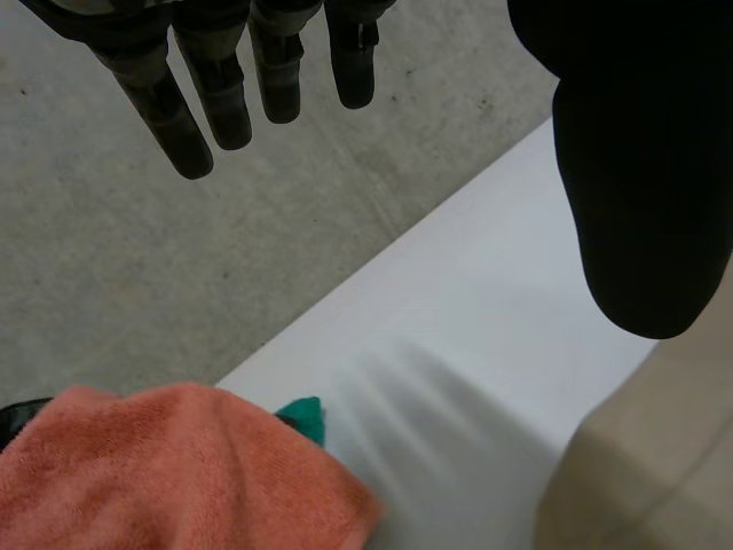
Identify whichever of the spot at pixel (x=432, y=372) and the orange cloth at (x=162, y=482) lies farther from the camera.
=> spot at pixel (x=432, y=372)
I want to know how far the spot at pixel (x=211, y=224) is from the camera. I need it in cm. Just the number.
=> 54.0
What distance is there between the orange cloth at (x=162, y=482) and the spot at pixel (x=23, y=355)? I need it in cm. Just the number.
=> 40.3
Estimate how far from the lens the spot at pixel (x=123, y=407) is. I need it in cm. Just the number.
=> 24.0
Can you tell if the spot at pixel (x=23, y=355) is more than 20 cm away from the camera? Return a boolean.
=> true
